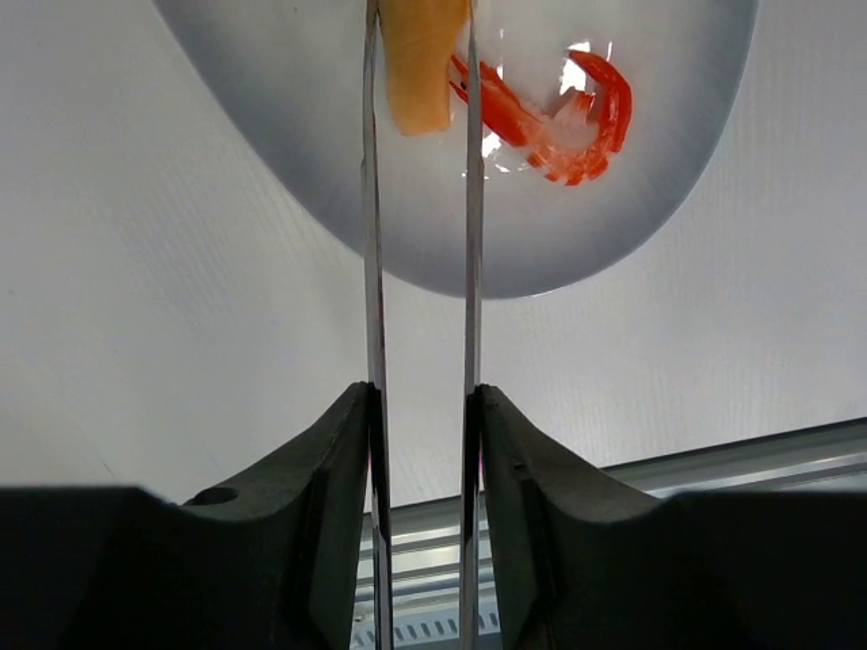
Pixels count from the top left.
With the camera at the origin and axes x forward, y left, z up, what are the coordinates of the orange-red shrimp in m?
[0.210, -0.038, 0.079]
